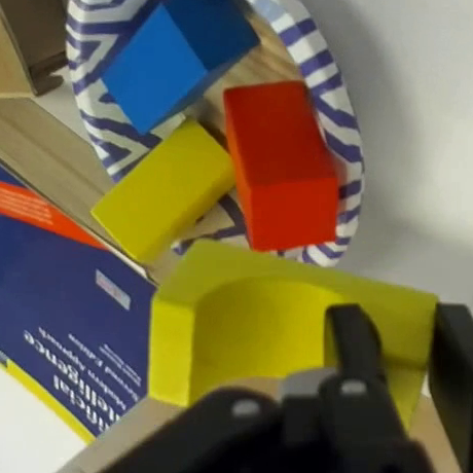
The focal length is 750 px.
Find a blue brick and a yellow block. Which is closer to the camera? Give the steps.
Blue brick: pixel (191, 40), depth ≈ 27.5 cm
Yellow block: pixel (177, 182), depth ≈ 32.3 cm
Comparison: 27.5 < 32.3
Closer to the camera: blue brick
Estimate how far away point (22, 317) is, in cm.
51.8
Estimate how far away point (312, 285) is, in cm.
17.7
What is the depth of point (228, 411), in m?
0.118
